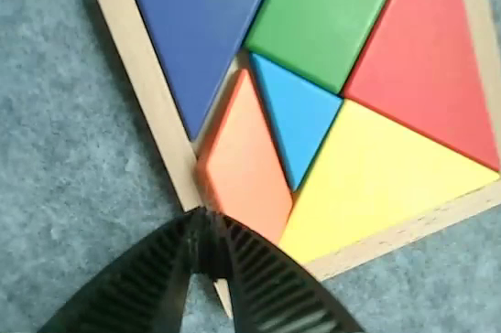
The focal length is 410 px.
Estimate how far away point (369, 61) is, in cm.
13.6
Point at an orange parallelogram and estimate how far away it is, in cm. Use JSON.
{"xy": [241, 164], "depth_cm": 13.5}
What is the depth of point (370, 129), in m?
0.141
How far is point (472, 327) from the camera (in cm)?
17.0
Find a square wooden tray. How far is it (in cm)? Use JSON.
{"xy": [151, 78], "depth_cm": 12.8}
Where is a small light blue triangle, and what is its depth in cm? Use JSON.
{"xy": [296, 110], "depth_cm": 13.5}
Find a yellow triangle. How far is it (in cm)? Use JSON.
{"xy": [374, 179], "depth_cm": 14.4}
